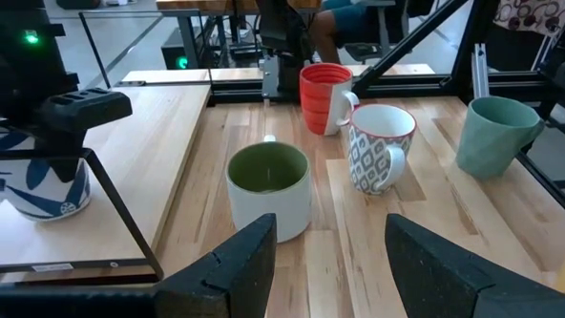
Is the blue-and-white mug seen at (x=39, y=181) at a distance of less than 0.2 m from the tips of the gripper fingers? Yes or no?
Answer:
no
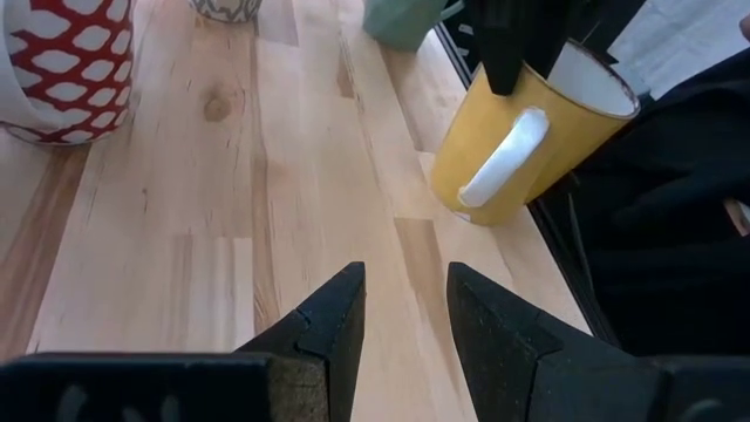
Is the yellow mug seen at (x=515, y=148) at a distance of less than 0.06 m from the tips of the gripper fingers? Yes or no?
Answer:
no
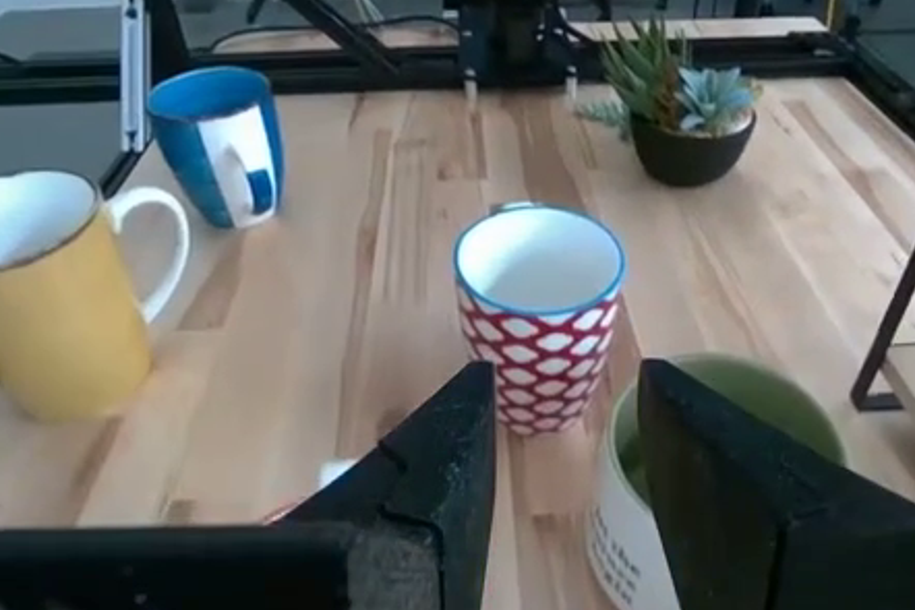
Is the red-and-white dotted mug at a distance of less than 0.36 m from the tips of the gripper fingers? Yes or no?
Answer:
yes
